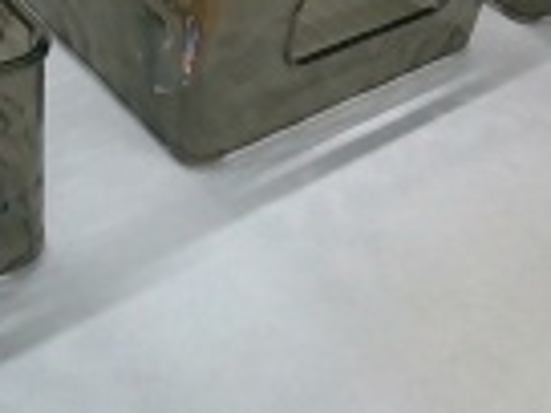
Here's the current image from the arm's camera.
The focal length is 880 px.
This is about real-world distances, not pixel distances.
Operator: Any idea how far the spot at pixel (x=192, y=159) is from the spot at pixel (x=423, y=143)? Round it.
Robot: About 9 cm.
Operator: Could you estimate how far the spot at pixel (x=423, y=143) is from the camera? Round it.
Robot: About 32 cm.
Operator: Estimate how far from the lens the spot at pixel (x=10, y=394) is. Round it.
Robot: About 23 cm.
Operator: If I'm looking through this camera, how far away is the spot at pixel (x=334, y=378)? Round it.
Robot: About 25 cm.
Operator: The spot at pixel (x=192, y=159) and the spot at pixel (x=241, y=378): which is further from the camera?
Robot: The spot at pixel (x=192, y=159).
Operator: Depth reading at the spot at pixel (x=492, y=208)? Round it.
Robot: About 30 cm.
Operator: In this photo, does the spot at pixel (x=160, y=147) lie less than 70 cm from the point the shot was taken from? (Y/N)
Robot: Y.
